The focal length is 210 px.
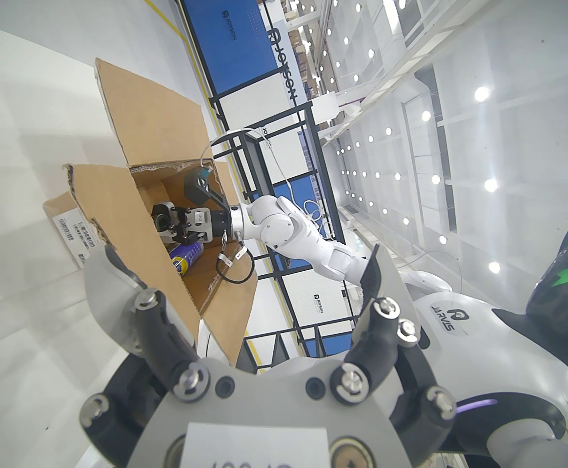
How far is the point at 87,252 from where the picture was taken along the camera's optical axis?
301 mm

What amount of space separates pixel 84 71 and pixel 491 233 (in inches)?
221.12

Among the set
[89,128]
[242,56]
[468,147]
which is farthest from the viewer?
[468,147]

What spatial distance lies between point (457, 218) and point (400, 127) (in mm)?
2322

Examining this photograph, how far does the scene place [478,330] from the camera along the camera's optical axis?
342 millimetres

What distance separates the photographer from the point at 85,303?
1.008ft

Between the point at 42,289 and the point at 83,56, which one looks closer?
the point at 42,289

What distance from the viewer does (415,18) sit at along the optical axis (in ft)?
10.296

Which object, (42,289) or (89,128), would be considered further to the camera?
(89,128)

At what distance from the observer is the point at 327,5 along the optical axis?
157.53 inches

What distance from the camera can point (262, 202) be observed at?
454mm

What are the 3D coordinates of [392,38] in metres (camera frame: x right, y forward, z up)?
(2.209, 3.595, 3.657)

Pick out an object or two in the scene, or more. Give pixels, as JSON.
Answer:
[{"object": "box", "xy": [134, 212]}]

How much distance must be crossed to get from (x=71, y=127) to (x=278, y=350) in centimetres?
172.8

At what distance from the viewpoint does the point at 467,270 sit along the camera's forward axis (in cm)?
426.2

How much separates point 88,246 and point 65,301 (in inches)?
3.24

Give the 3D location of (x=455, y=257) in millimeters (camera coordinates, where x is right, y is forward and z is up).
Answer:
(3923, 4363, -414)

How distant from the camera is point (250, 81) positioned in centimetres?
280.7
